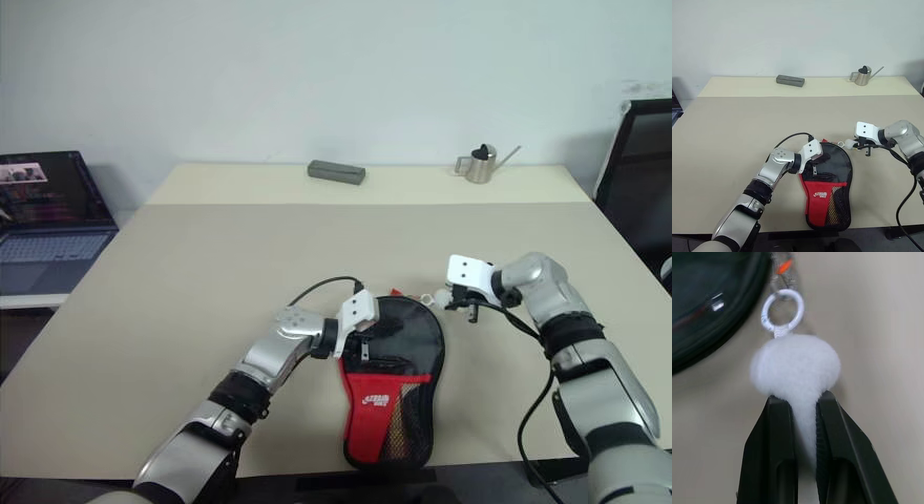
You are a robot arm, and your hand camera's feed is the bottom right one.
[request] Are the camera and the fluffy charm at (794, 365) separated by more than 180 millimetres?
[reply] No
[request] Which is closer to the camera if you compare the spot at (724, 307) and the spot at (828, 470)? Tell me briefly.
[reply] The spot at (828, 470) is nearer the lens.
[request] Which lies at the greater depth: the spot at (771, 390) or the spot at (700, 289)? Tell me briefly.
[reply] The spot at (700, 289) lies farther out.
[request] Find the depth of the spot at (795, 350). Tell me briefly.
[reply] Maybe 87 millimetres.
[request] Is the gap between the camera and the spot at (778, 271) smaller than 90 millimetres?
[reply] No
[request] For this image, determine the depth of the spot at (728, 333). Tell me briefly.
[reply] 120 millimetres from the camera.
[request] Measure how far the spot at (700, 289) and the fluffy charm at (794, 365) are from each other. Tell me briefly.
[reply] They're about 75 millimetres apart.
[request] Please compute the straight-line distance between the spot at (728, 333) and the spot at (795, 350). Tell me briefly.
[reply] 51 millimetres
